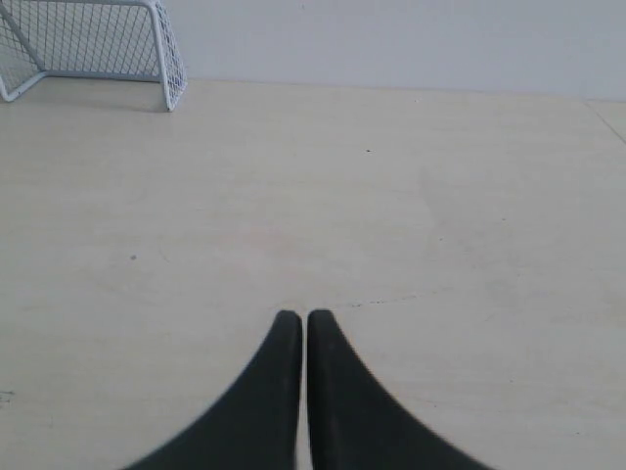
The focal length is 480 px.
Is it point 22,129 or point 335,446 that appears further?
point 22,129

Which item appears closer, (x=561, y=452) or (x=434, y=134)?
(x=561, y=452)

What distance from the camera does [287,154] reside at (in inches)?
20.14

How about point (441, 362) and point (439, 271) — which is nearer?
point (441, 362)

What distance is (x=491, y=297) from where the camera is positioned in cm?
36.1

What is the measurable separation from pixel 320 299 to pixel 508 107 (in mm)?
420

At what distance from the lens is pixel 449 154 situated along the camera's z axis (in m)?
0.525

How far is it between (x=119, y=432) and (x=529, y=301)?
11.33 inches

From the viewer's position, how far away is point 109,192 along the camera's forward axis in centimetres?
44.5

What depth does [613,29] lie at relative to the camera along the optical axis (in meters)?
0.594

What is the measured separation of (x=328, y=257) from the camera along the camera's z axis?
38.8 cm

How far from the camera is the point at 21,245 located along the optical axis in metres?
0.385

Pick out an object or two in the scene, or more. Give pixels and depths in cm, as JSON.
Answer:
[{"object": "goal", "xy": [93, 49], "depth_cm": 61.5}]

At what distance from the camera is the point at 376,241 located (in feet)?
1.330

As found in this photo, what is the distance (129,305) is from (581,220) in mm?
389

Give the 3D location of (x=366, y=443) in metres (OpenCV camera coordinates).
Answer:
(0.007, 0.030, 0.064)

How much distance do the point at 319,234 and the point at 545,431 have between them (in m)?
0.212

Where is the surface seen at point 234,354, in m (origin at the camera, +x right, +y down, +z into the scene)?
(-0.049, 0.090, 0.312)
